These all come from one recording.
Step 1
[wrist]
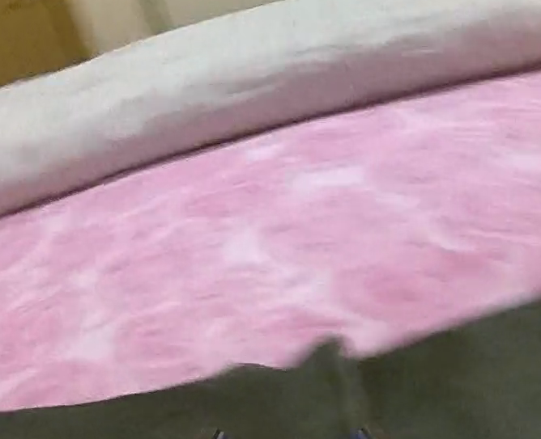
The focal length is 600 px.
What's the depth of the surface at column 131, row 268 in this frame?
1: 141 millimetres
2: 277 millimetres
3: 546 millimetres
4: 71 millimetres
3
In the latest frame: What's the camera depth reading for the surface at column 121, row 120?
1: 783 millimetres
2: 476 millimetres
1
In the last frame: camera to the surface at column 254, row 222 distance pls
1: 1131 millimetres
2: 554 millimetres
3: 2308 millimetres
2
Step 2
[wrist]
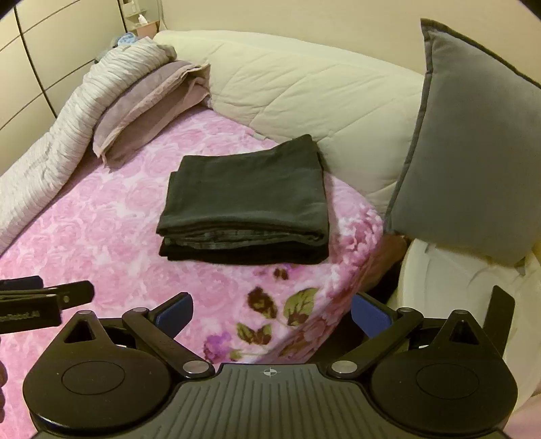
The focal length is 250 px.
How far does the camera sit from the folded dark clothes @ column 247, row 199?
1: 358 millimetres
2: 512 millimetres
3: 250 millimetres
2
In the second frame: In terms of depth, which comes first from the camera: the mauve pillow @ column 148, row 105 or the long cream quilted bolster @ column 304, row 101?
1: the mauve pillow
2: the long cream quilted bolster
2
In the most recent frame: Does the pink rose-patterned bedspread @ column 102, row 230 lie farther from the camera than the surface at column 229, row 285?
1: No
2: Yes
2
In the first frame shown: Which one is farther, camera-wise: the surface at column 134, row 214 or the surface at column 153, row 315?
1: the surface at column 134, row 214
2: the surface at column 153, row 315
1
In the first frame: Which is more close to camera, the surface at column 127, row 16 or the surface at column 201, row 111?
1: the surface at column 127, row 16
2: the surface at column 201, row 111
2
